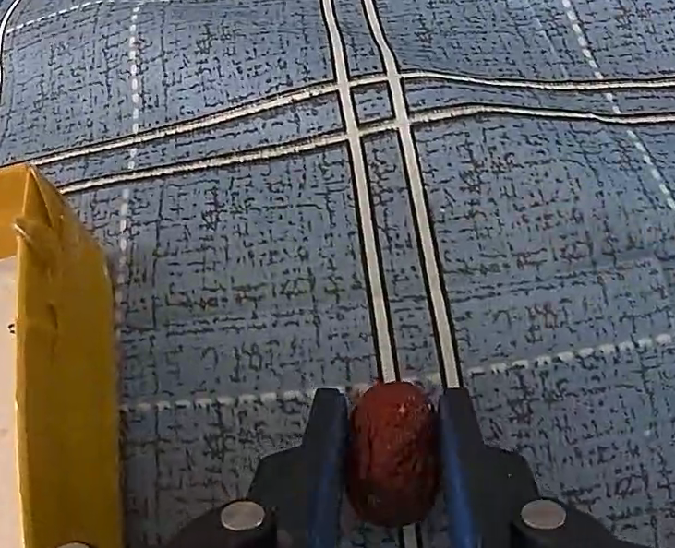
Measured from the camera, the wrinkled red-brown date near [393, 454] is 108 millimeters away.
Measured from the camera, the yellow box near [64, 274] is 120 millimeters away.
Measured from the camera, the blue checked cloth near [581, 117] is 151 millimeters away.
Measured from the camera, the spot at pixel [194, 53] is 176 millimeters away.
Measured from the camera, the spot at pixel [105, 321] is 136 millimeters away.
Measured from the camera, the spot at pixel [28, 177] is 117 millimeters away.
